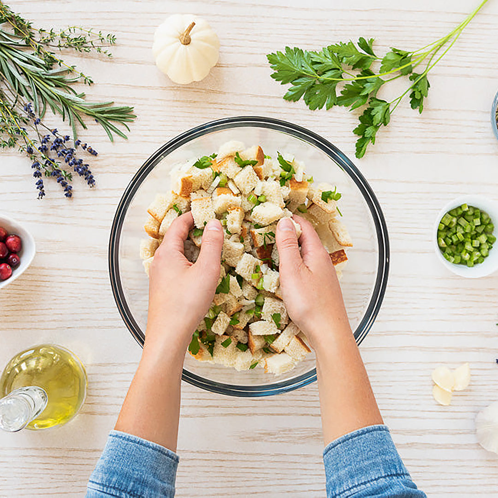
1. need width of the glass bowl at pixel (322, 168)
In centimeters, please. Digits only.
29.6
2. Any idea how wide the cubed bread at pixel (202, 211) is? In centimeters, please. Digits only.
2.2
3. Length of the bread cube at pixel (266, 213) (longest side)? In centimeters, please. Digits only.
3.1
